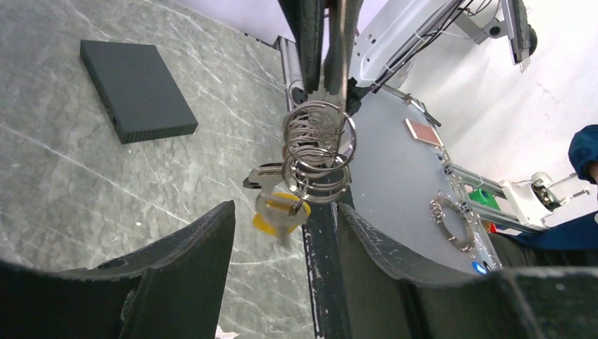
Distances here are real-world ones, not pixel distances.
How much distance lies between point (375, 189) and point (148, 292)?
592 mm

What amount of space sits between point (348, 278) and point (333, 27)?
0.10 metres

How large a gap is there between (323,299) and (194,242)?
0.37 metres

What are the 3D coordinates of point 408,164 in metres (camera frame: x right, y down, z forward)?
(0.276, -0.018, 0.760)

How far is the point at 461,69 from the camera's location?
1173mm

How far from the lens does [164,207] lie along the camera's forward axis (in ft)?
1.21

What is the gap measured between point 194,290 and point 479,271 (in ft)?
2.44

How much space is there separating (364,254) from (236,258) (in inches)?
12.77

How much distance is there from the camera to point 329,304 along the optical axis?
1.373 feet

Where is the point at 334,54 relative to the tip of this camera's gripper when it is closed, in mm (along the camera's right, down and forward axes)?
(21, -64, -28)

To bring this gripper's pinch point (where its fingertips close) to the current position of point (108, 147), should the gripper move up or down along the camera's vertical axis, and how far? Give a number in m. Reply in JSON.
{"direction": "up", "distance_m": 0.047}

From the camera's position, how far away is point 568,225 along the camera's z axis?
87.5cm

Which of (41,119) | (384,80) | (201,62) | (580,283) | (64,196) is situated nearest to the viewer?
(580,283)

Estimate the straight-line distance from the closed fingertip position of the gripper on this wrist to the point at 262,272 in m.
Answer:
0.27

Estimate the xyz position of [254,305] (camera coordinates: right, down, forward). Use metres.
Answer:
(-0.052, 0.160, 0.363)

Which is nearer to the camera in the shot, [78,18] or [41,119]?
[41,119]

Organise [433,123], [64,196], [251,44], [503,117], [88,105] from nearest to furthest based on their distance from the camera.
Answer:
1. [64,196]
2. [88,105]
3. [251,44]
4. [433,123]
5. [503,117]

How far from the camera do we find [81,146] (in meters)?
0.35

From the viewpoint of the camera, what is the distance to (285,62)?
0.70 meters

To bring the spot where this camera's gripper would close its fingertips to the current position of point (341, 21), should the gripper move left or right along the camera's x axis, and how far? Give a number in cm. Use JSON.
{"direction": "right", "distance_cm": 2.3}

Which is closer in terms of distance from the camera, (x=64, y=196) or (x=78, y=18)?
(x=64, y=196)

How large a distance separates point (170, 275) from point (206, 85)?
19.67 inches

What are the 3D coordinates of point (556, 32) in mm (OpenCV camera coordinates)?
(951, -511, 1108)

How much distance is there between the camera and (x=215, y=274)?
0.11 m

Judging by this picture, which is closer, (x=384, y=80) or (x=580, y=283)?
(x=580, y=283)

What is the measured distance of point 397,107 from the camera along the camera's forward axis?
35.91 inches

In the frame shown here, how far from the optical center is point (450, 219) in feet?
2.36
